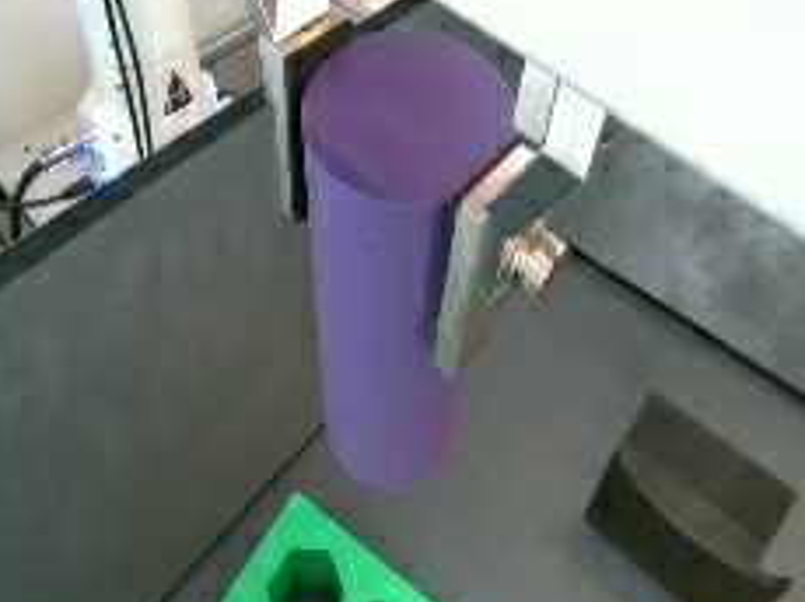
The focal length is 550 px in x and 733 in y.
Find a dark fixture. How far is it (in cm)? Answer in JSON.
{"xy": [698, 509], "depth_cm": 45.1}
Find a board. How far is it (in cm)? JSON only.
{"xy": [288, 533], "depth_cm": 39.9}
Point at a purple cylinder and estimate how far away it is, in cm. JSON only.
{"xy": [383, 271], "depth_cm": 12.8}
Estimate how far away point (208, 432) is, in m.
0.443
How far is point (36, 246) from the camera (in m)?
0.392
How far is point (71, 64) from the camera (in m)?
0.833
